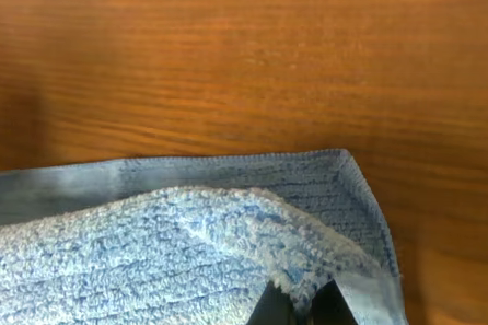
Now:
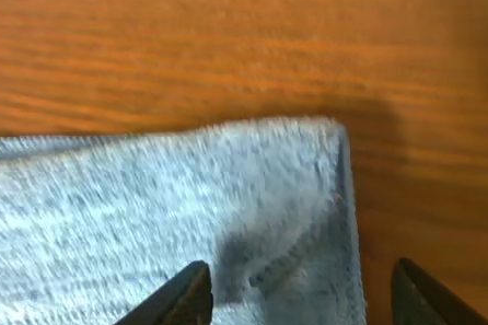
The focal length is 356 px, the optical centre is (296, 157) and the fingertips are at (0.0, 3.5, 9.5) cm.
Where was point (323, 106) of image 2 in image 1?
[370, 135]
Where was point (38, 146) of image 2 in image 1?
[163, 164]
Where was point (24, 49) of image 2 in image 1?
[148, 94]
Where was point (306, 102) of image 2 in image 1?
[358, 131]
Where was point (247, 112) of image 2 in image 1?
[315, 139]
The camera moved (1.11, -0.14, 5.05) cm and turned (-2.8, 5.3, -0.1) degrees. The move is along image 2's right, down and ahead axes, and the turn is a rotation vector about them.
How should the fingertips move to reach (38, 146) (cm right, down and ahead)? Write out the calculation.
In image 1: (163, 164)
Lens distortion: small
Corrected for the turn = (163, 164) rotated by (2.8, -5.3, 0.1) degrees = (124, 146)
Disparity in x = 124 − 38 = 86 px
Pixels from centre = 124 − 296 = -172 px
Depth = (focal length × move right − pixels from centre × move ahead) / disparity = (356 × 1.11 − (-172) × 5.05) / 86 = (395.16 − (-868.6)) / 86 = 1263.76 / 86 = 14.7 cm
Right of the camera ≈ -10.8 cm
Down from the camera ≈ -0.5 cm
From the fingertips = (right, down, depth) − fingertips = (-10.8, -0.5, 14.7) − (0.0, 3.5, 9.5) = (-10.8, -4.0, 5.2) cm
Would the fingertips close on that exact spot? no
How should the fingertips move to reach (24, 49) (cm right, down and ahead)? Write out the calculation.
In image 1: (148, 94)
Lens distortion: small
Corrected for the turn = (148, 94) rotated by (2.8, -5.3, 0.1) degrees = (106, 72)
Disparity in x = 106 − 24 = 82 px
Pixels from centre = 106 − 296 = -190 px
Depth = (focal length × move right − pixels from centre × move ahead) / disparity = (356 × 1.11 − (-190) × 5.05) / 82 = (395.16 − (-959.5)) / 82 = 1354.66 / 82 = 16.5 cm
Right of the camera ≈ -12.8 cm
Down from the camera ≈ -5.1 cm
From the fingertips = (right, down, depth) − fingertips = (-12.8, -5.1, 16.5) − (0.0, 3.5, 9.5) = (-12.8, -8.6, 7.0) cm
Would the fingertips close on that exact spot? no
